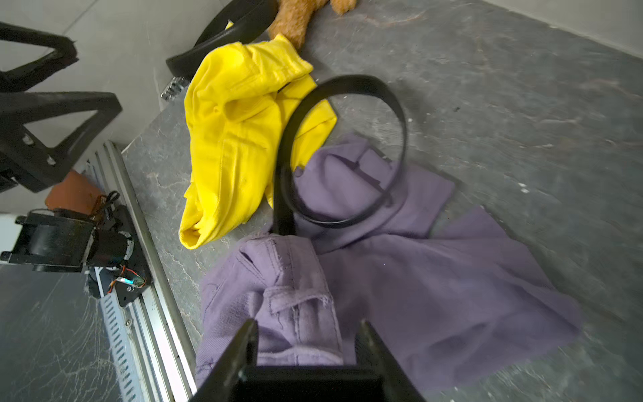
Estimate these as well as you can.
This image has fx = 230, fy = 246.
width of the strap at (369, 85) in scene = 0.205 m
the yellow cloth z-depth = 0.380 m
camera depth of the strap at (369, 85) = 0.382 m
